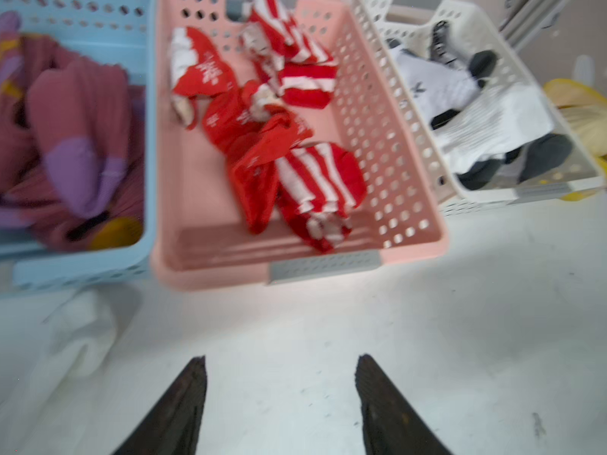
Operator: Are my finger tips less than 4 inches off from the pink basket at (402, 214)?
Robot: no
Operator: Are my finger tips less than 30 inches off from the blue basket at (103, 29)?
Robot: yes
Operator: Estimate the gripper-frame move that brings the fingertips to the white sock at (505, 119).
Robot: 8.7 inches to the right, then 2.4 inches up, then 7.9 inches forward
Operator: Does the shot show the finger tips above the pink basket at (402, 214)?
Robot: no
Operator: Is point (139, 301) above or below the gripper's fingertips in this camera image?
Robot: above
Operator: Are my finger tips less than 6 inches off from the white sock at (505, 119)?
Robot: no
